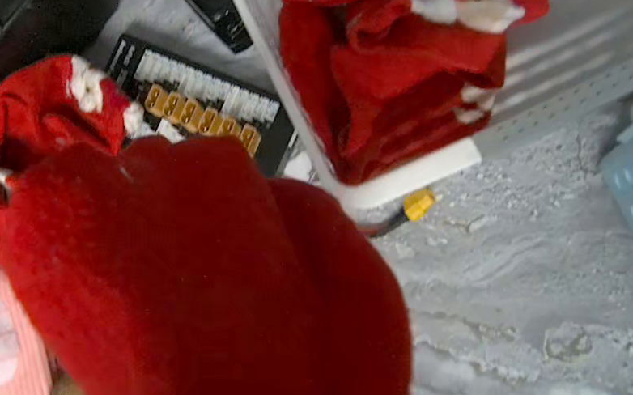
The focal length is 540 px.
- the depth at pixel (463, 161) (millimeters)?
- 258 mm
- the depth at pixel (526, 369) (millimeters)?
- 326 mm
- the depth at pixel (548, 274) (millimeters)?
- 330 mm
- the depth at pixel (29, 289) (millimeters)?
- 85 mm
